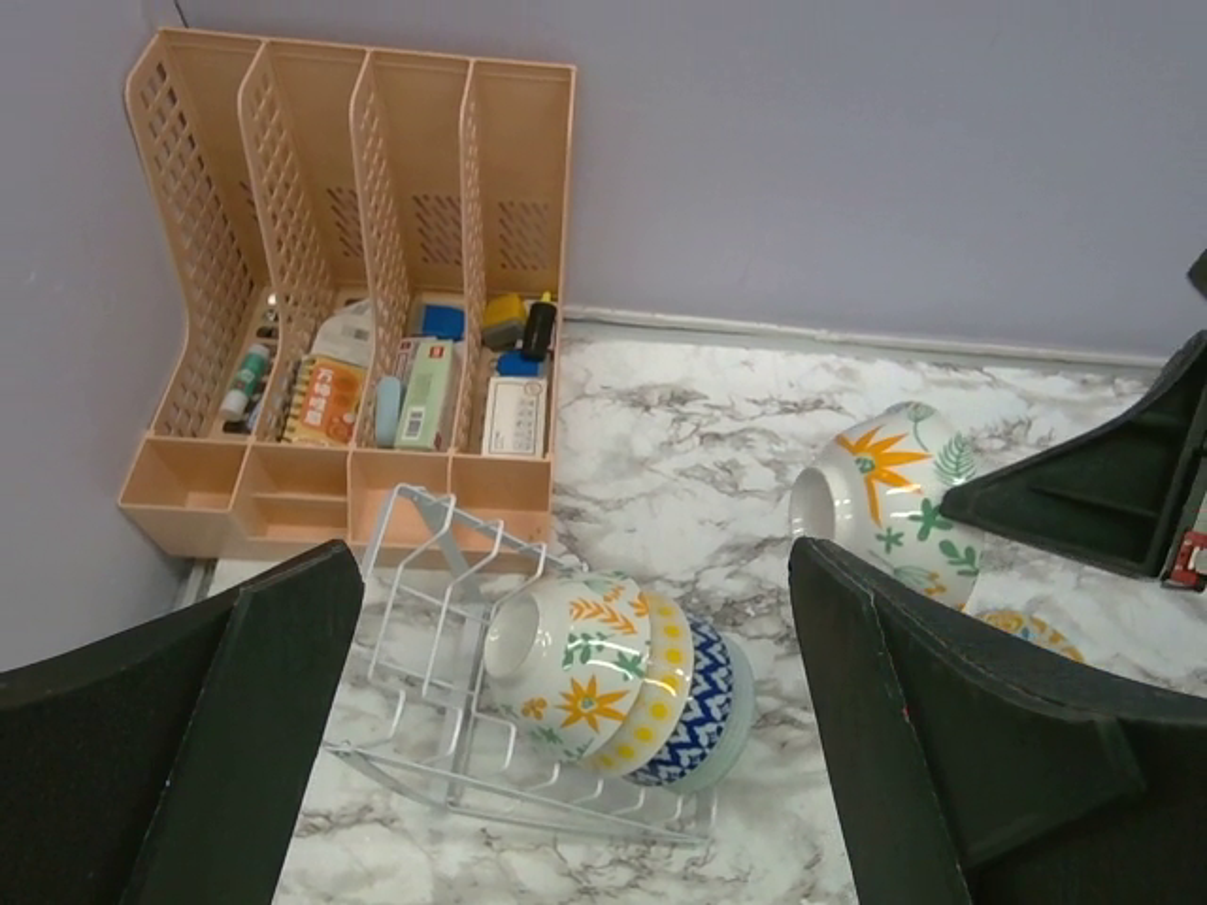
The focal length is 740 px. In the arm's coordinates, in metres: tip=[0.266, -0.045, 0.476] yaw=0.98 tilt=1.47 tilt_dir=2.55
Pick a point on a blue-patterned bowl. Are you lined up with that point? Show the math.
Blue-patterned bowl: at (698, 734)
Where the gripper would land if lowered straight down: (543, 844)
Offset right in the picture ≈ 0.089 m
Offset up in the picture ≈ 0.044 m
Picture right, in the arm's axes = (cos(yaw), sin(yaw)) = (cos(0.98), sin(0.98)) = (0.557, 0.830)
Picture up, in the arm's axes = (-sin(yaw), cos(yaw)) = (-0.830, 0.557)
Move = offset right · picture right + offset up · picture up = 0.089 · (0.557, 0.830) + 0.044 · (-0.830, 0.557) = (0.013, 0.098) m
Target = tip + move = (0.266, -0.045) + (0.013, 0.098) = (0.279, 0.053) m
Length of the move = √(0.013² + 0.098²) = 0.099 m
Lined up (within 0.02 m)? 0.099 ≥ 0.02, so no
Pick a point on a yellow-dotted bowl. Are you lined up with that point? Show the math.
Yellow-dotted bowl: at (651, 721)
Where the gripper would land if lowered straight down: (543, 844)
Offset right in the picture ≈ 0.057 m
Offset up in the picture ≈ 0.044 m
Picture right, in the arm's axes = (cos(yaw), sin(yaw)) = (cos(0.98), sin(0.98)) = (0.557, 0.830)
Picture up, in the arm's axes = (-sin(yaw), cos(yaw)) = (-0.830, 0.557)
Move = offset right · picture right + offset up · picture up = 0.057 · (0.557, 0.830) + 0.044 · (-0.830, 0.557) = (-0.005, 0.072) m
Target = tip + move = (0.266, -0.045) + (-0.005, 0.072) = (0.261, 0.027) m
Length of the move = √((-0.005)² + 0.072²) = 0.072 m
Lined up (within 0.02 m)? 0.072 ≥ 0.02, so no
